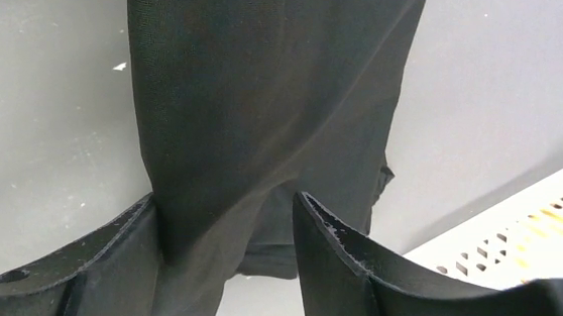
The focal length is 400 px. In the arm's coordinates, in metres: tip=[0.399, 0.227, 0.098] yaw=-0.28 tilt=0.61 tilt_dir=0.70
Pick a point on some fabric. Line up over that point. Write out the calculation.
Fabric: at (274, 14)
Where the gripper would land: (230, 203)
Gap right in the image ~ 0.019 m
Gap up in the image ~ 0.067 m
Image right, in the arm's axes = (cos(yaw), sin(yaw)) = (cos(-0.28), sin(-0.28)) = (0.961, -0.276)
Image up, in the arm's axes = (-sin(yaw), cos(yaw)) = (0.276, 0.961)
Move = gap right * image right + gap up * image up = 0.019 * (0.961, -0.276) + 0.067 * (0.276, 0.961) = (0.037, 0.059) m
New position = tip + move = (0.399, 0.227) + (0.037, 0.059) = (0.436, 0.286) m
Distance to move = sqrt(0.037**2 + 0.059**2) = 0.070 m
Already lined up (within 0.02 m)? 0.070 >= 0.02, so no
